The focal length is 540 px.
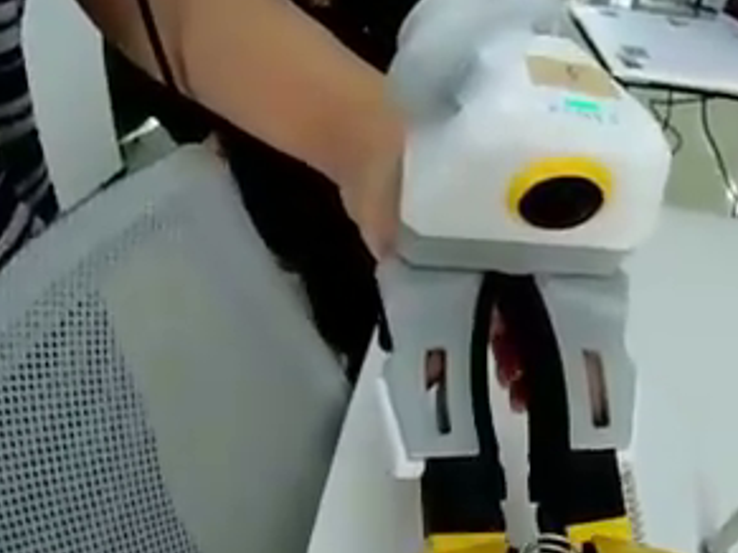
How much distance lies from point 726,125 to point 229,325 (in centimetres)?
352.9

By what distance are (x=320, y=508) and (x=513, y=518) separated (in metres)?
0.10

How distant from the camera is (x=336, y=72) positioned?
8.55 inches

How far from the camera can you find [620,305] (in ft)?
0.54

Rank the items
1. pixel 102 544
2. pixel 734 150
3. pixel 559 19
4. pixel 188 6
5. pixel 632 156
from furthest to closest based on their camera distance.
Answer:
pixel 734 150
pixel 188 6
pixel 102 544
pixel 559 19
pixel 632 156

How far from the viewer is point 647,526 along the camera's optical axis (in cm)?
22.9

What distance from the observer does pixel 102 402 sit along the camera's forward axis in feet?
0.65

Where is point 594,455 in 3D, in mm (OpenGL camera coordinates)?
(66, -54, -144)

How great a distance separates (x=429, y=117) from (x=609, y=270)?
76mm

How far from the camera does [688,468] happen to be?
25.3 centimetres

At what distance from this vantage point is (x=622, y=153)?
115mm

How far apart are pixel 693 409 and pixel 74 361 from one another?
34.1 centimetres

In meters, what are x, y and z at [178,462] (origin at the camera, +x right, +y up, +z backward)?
(-0.090, -0.079, -0.221)

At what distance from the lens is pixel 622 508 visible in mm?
137

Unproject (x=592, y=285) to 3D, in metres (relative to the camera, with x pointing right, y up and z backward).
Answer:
(0.073, -0.003, -0.166)

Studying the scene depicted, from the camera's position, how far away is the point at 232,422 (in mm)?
252

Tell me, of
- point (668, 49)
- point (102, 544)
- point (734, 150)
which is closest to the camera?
point (102, 544)

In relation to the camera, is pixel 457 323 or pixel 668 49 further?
pixel 668 49

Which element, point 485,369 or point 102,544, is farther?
point 102,544

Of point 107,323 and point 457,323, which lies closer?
point 457,323

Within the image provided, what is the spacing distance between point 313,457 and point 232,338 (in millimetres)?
86

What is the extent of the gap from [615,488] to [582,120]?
0.352 ft

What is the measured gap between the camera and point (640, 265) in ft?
1.35
